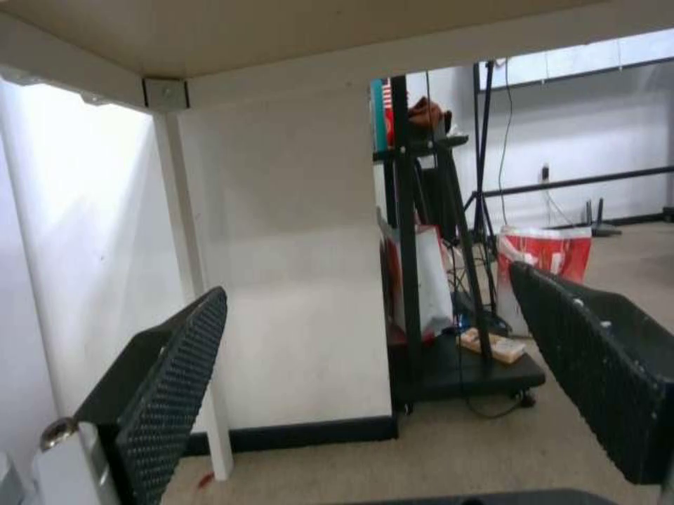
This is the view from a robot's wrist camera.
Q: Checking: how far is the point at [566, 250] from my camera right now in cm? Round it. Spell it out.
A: one hundred twenty-one centimetres
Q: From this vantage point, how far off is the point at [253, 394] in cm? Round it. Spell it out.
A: ninety-three centimetres
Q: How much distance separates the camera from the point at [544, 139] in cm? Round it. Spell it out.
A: two hundred eighty-four centimetres
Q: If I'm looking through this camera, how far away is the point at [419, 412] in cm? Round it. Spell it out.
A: one hundred one centimetres
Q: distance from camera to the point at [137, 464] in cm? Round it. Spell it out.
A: seven centimetres
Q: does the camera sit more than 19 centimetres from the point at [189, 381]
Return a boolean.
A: false
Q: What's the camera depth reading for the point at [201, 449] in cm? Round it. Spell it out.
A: ninety-seven centimetres
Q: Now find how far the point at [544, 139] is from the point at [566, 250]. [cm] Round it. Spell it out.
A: two hundred centimetres
